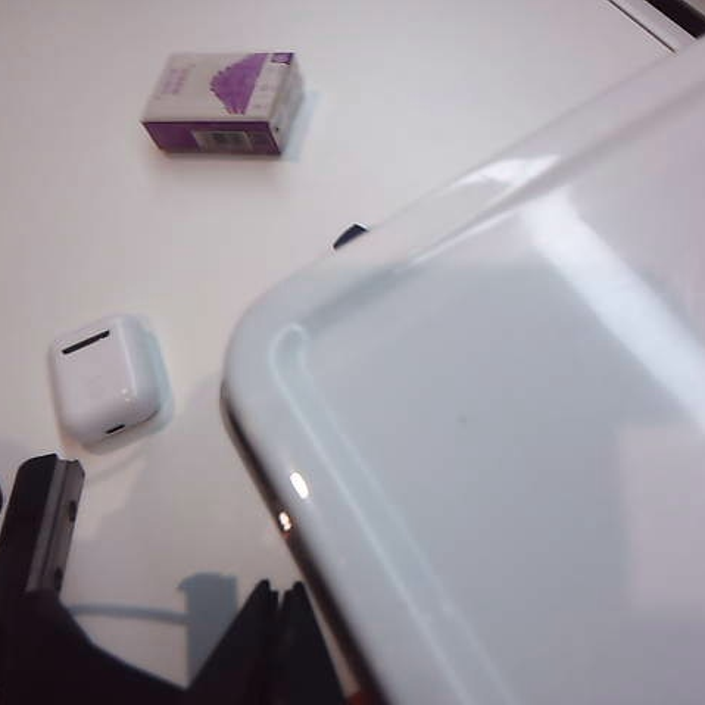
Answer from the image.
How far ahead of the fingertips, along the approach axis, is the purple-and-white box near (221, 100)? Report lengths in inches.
12.0 inches
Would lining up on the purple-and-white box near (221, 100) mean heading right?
no
